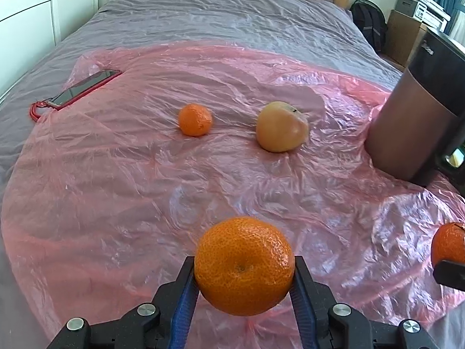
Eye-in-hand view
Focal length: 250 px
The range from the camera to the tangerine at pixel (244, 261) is 3.7 in.
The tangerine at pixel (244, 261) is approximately 1.7 in in width.
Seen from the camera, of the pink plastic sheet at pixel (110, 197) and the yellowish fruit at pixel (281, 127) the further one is the yellowish fruit.
